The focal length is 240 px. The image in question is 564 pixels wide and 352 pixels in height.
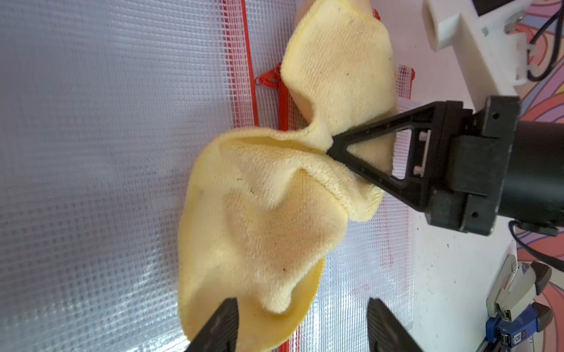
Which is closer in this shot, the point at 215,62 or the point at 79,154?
the point at 79,154

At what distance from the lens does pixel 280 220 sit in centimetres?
14.7

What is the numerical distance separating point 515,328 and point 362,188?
43.8 cm

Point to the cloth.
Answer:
(271,208)

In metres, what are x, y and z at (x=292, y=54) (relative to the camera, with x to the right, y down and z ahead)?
(0.007, -0.073, 0.153)

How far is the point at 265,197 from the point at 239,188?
16 millimetres

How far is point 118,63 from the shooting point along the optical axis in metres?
0.127

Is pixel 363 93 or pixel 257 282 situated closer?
pixel 257 282

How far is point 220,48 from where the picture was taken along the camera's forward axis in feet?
0.501

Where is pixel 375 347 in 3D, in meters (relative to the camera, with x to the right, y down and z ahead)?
(0.034, 0.058, 0.083)

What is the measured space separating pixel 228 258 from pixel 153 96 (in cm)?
9.4

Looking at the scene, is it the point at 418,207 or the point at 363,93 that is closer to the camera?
the point at 418,207

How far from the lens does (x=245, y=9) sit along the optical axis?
0.162 metres

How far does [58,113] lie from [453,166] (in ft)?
0.648

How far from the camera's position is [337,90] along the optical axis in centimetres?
16.0

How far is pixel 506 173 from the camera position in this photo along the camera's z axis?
0.125 m

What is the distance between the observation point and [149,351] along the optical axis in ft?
0.433

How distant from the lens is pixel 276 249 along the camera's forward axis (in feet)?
0.472
